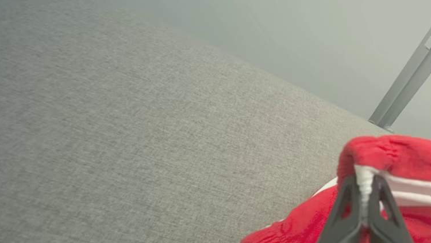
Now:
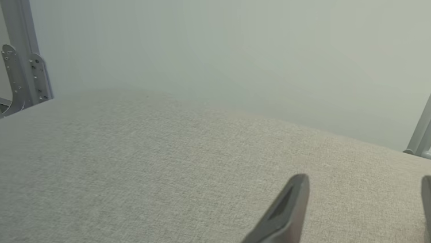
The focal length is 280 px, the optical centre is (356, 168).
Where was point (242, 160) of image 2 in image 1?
[165, 90]
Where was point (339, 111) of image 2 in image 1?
[303, 63]
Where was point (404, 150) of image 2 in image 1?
[367, 120]
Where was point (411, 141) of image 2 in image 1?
[376, 113]
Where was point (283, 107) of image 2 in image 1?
[237, 44]
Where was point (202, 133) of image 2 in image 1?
[114, 43]
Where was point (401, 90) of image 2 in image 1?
[375, 54]
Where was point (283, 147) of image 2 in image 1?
[226, 85]
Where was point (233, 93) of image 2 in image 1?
[176, 13]
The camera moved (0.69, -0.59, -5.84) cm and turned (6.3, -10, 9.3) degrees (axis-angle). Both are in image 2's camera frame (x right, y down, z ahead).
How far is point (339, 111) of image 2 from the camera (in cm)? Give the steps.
In image 1: (303, 63)
Lens distortion: small
With the camera's turn undone = (303, 63) rotated by (-6.3, 10, -9.3) degrees = (340, 104)
Parallax in y = 104 - 111 = -7 px, too small to triangulate
Estimated depth: about 75.2 cm
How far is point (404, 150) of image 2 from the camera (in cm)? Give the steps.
In image 1: (367, 120)
Lens distortion: small
With the camera's turn undone = (367, 120) rotated by (-6.3, 10, -9.3) degrees = (411, 145)
Parallax in x = 411 - 404 = 7 px, too small to triangulate
Estimated depth: about 82.0 cm
